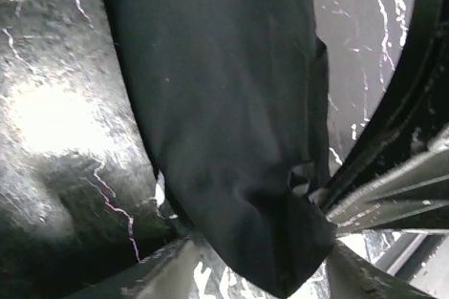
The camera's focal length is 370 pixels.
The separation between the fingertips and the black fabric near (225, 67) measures 7 cm.
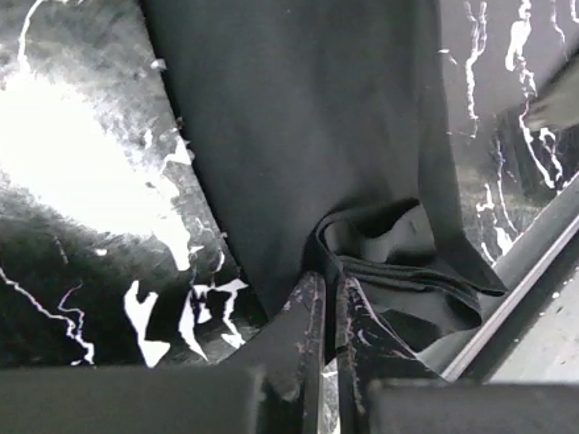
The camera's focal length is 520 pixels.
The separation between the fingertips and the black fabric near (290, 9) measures 8 cm.
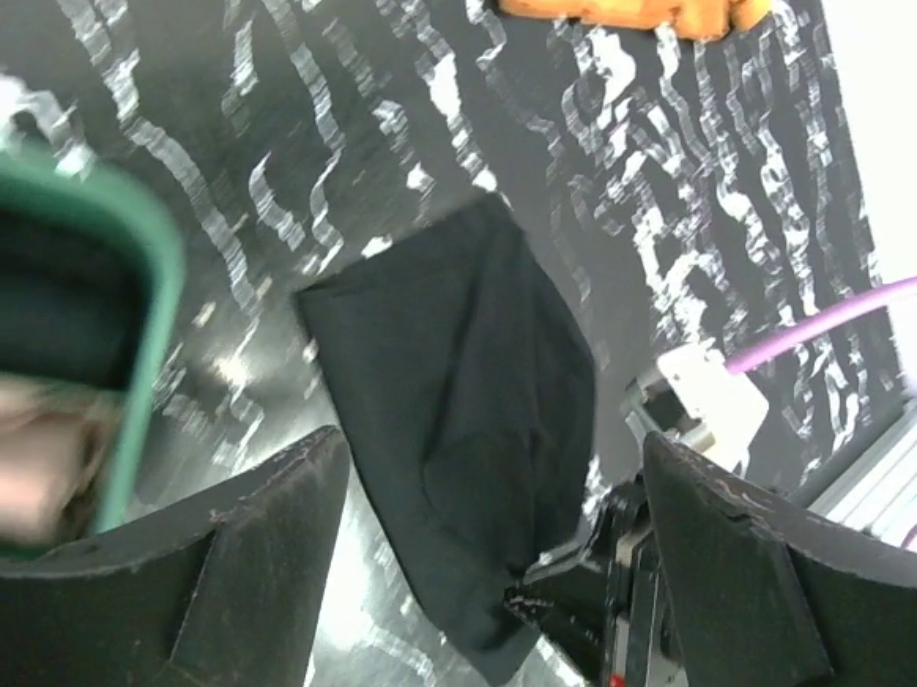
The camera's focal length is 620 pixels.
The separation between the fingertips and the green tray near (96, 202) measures 13 cm.
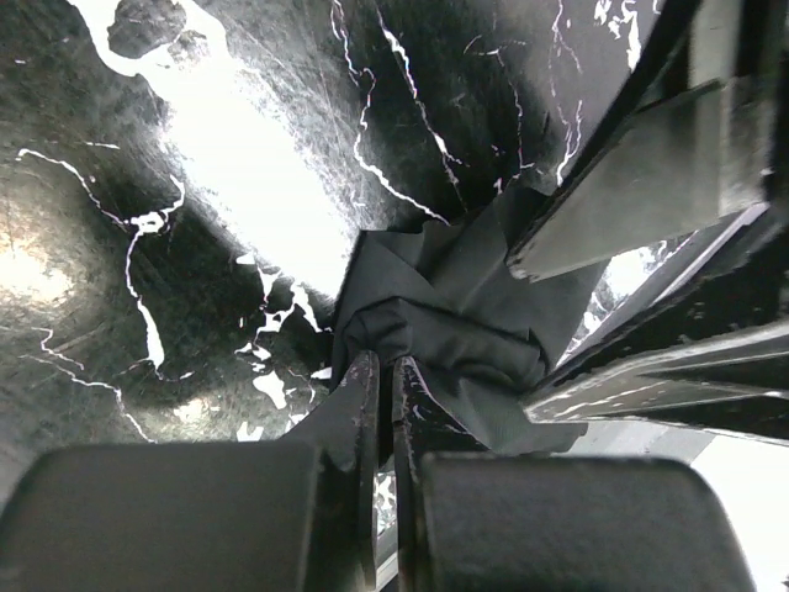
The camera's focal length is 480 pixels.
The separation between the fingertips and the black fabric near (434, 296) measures 3 cm.
